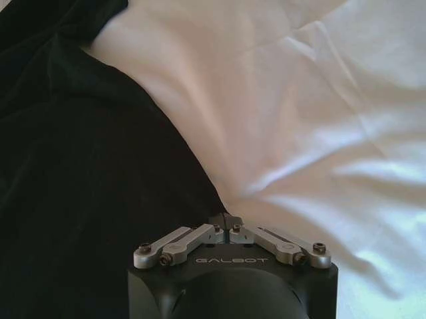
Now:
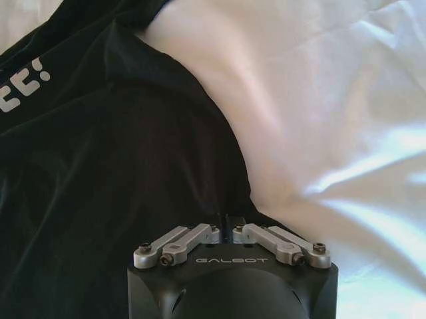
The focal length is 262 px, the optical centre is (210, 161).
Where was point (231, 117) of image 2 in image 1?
[177, 125]
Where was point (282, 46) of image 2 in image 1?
[221, 59]
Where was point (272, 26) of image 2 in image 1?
[211, 40]
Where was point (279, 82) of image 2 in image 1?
[220, 91]
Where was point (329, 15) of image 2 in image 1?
[260, 31]
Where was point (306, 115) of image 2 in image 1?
[245, 121]
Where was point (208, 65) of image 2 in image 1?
[153, 76]
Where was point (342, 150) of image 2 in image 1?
[278, 150]
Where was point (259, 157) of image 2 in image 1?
[205, 161]
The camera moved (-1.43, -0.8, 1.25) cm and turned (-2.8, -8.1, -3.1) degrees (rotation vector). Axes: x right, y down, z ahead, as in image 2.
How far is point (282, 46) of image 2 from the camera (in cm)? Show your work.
Same point in image 1: (221, 59)
Lens distortion: small
Without the rotation = (221, 59) rotated by (2.8, 8.1, 3.1) degrees = (265, 44)
Disparity in x = 265 − 282 = -17 px
Pixels from centre = 265 − 210 = 55 px
Depth = (focal length × move right − pixels from centre × move ahead) ÷ disparity = (262 × (-1.43) − 55 × 1.25) ÷ (-17) = (-374.66 − 68.75) ÷ (-17) = -443.41 ÷ (-17) = 26.1 cm
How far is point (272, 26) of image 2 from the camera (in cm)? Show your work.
Same point in image 1: (211, 40)
Lens distortion: small
Without the rotation = (211, 40) rotated by (2.8, 8.1, 3.1) degrees = (256, 24)
Disparity in x = 256 − 272 = -16 px
Pixels from centre = 256 − 210 = 46 px
Depth = (focal length × move right − pixels from centre × move ahead) ÷ disparity = (262 × (-1.43) − 46 × 1.25) ÷ (-16) = (-374.66 − 57.5) ÷ (-16) = -432.16 ÷ (-16) = 27.0 cm
